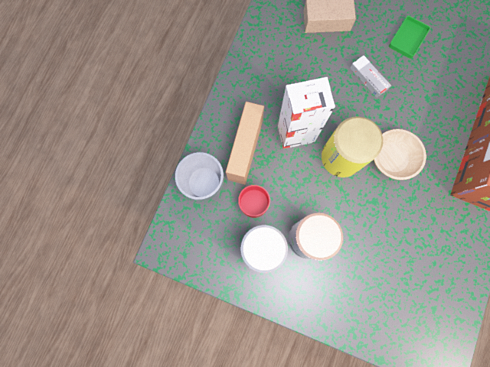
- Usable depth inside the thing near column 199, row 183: 5.9 cm
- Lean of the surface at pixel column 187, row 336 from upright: 90°
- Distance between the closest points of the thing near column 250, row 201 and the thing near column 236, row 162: 1.2 cm
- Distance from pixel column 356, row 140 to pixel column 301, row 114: 10.4 cm
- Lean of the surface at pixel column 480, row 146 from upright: 0°
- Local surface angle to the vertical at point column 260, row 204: 90°
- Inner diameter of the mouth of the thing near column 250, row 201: 4.9 cm
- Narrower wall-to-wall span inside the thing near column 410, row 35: 4.6 cm
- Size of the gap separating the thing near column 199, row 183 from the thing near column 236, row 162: 0.5 cm
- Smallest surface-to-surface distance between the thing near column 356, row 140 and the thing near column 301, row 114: 1.9 cm
